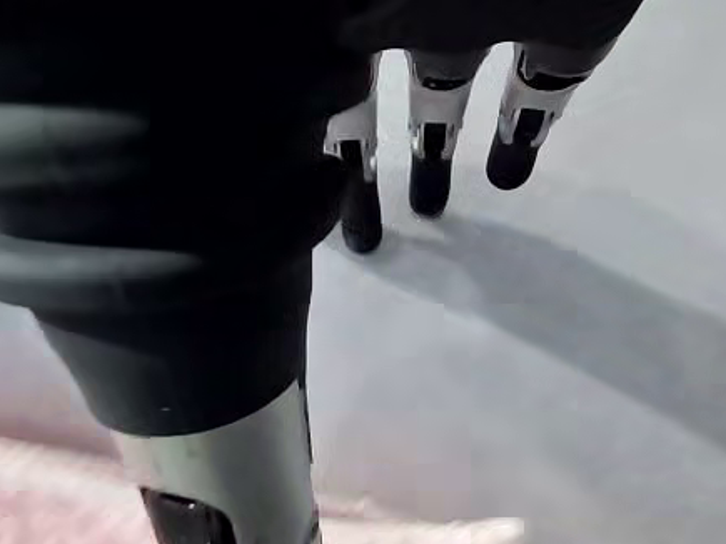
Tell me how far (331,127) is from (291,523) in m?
0.083

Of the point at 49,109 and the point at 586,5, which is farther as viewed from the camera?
the point at 586,5

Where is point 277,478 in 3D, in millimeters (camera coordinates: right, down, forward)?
(-12, 28, 67)

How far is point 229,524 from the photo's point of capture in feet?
0.214

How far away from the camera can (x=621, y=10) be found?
0.070 metres

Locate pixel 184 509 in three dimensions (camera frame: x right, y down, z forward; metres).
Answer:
(-0.023, 0.031, 0.064)

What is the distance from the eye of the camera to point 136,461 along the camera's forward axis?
6.2 centimetres

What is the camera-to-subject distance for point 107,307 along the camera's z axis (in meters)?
0.049

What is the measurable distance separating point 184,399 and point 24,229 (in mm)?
24

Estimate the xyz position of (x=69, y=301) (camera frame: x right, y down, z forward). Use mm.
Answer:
(-29, 3, 49)

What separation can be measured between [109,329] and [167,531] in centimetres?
3.3

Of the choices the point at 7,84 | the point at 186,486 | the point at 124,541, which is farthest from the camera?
the point at 124,541

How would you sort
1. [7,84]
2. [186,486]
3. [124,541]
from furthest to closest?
[124,541] → [186,486] → [7,84]

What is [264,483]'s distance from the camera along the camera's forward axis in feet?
0.215

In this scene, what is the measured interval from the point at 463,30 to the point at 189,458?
63mm

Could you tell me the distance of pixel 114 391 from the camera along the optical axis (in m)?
0.055

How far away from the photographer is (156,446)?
59 millimetres

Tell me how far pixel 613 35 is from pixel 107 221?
76 millimetres

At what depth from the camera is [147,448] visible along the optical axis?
0.059 meters

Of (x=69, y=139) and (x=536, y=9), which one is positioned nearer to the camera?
(x=69, y=139)

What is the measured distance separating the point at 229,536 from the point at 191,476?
0.012 meters

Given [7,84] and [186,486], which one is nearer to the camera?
[7,84]

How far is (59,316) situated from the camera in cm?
5.1
